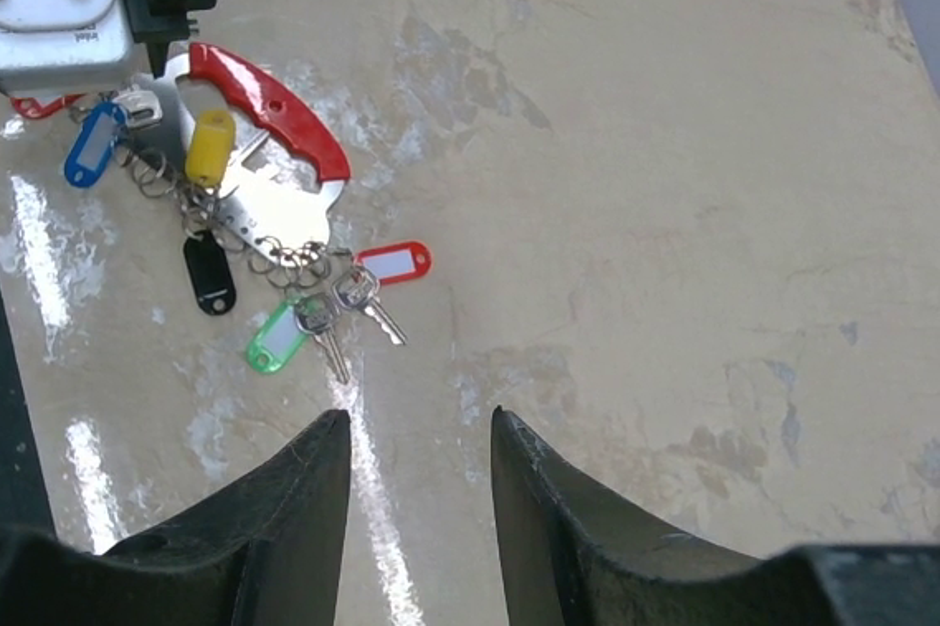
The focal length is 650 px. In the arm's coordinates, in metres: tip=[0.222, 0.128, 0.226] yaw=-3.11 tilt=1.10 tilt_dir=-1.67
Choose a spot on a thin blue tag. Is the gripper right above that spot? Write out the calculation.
Thin blue tag: pixel (101, 129)
Spot straight below the gripper: (317, 458)
Offset right in the picture ≈ -0.123 m
Offset up in the picture ≈ 0.170 m
Picture right, in the arm's axes = (cos(yaw), sin(yaw)) = (cos(-3.11), sin(-3.11)) = (-1.000, -0.032)
Picture up, in the arm's axes = (-sin(yaw), cos(yaw)) = (0.032, -1.000)
Move = offset right × picture right + offset up × picture up = -0.123 × (-1.000, -0.032) + 0.170 × (0.032, -1.000) = (0.128, -0.166) m
New position = tip + move = (0.222, 0.128) + (0.128, -0.166) = (0.350, -0.038) m
Distance to move = √(0.128² + (-0.166)²) = 0.210 m
Lined up (within 0.02 m)? 0.210 ≥ 0.02, so no
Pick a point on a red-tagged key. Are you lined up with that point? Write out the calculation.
Red-tagged key: pixel (402, 261)
Spot straight below the gripper: (317, 458)
Offset right in the picture ≈ 0.046 m
Offset up in the picture ≈ 0.116 m
Picture right, in the arm's axes = (cos(yaw), sin(yaw)) = (cos(-3.11), sin(-3.11)) = (-1.000, -0.032)
Picture up, in the arm's axes = (-sin(yaw), cos(yaw)) = (0.032, -1.000)
Move = offset right × picture right + offset up × picture up = 0.046 × (-1.000, -0.032) + 0.116 × (0.032, -1.000) = (-0.042, -0.117) m
New position = tip + move = (0.222, 0.128) + (-0.042, -0.117) = (0.180, 0.011) m
Distance to move = √((-0.042)² + (-0.117)²) = 0.124 m
Lined up (within 0.02 m)? 0.124 ≥ 0.02, so no
